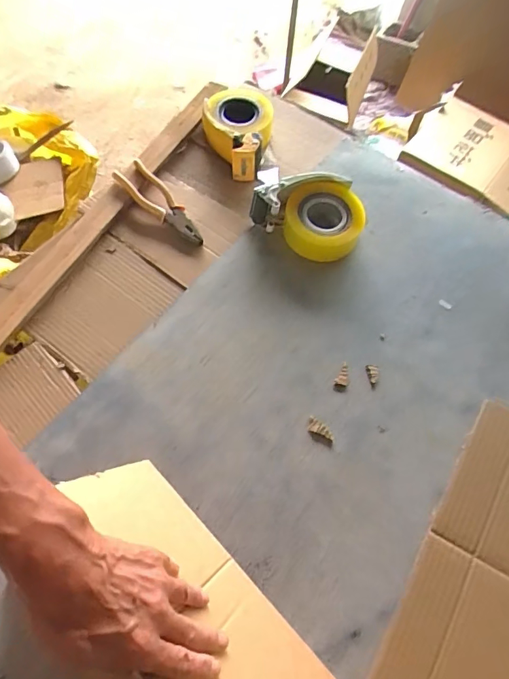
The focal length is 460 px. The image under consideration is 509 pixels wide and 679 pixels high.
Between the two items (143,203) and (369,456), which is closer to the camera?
(369,456)

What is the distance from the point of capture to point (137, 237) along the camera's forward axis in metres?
0.73

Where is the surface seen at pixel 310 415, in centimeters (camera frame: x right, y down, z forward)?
(7.5, 10.1, 61.3)

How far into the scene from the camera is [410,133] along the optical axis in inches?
65.24

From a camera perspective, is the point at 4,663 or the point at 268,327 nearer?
the point at 4,663

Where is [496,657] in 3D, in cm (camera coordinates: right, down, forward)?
(25.6, 33.7, 48.7)

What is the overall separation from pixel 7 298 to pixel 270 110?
1.736 feet

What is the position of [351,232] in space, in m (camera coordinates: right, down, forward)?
(0.141, -0.157, 0.674)

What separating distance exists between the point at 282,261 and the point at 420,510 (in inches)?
15.96

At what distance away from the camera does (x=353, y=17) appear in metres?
1.83

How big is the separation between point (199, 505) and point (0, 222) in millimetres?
573

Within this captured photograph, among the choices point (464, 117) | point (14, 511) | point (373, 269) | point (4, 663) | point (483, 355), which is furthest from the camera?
point (464, 117)

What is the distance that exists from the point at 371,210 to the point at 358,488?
0.44 metres

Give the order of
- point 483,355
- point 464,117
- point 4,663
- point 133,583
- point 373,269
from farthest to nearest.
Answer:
point 464,117 > point 373,269 > point 483,355 > point 4,663 > point 133,583

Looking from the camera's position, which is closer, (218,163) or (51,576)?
(51,576)

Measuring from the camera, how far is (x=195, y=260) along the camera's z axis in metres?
0.72

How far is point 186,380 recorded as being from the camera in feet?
2.05

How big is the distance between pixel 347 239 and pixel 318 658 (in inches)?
20.77

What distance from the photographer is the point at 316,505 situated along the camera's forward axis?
56.2 cm

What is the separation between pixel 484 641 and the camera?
0.49m

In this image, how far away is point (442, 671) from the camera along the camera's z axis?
0.49 meters

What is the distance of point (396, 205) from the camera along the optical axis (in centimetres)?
76.3

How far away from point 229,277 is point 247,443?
0.25 meters
